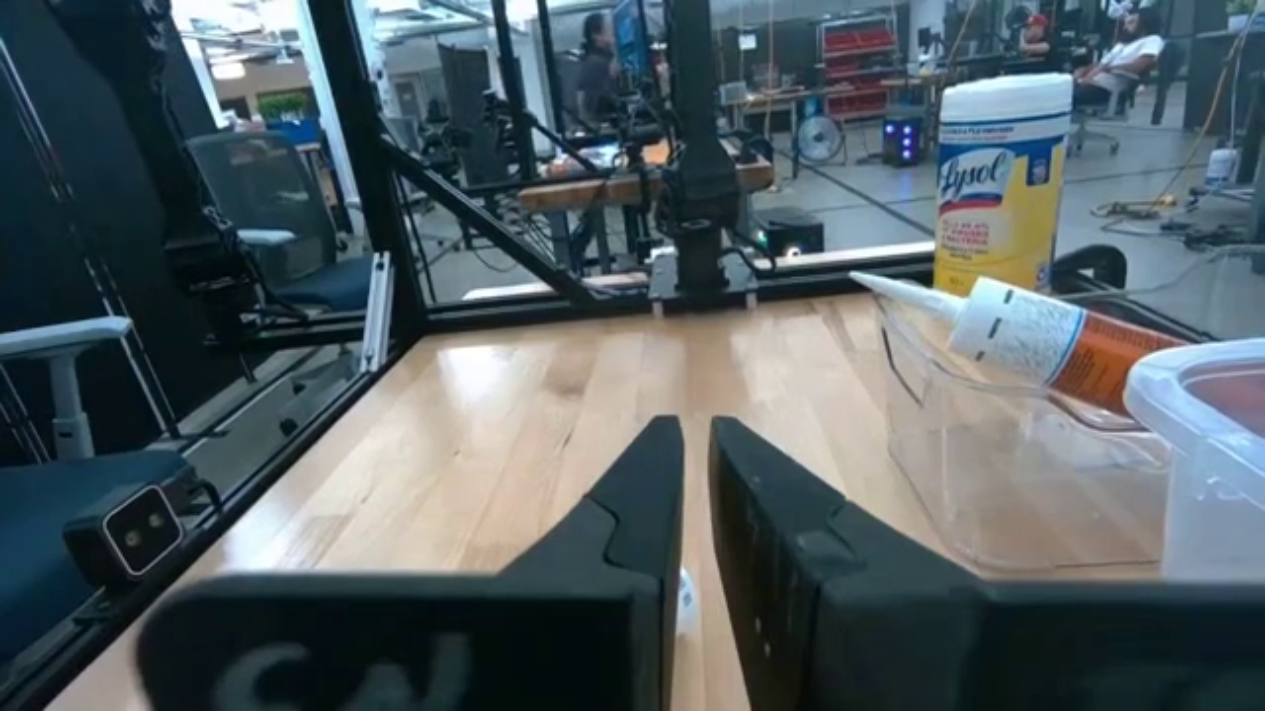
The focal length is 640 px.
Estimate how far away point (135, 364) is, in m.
2.498
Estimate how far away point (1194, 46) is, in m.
3.516
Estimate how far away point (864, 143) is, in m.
4.649
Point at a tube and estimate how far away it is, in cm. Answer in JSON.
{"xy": [1024, 332], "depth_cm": 32.2}
